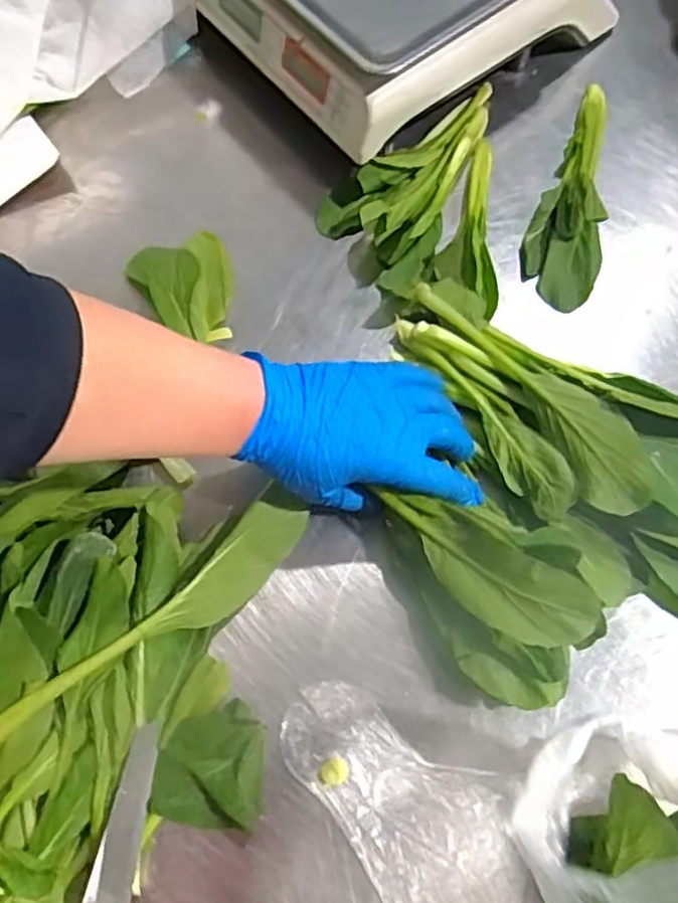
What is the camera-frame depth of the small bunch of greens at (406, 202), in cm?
59.6
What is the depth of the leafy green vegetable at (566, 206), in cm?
59.9
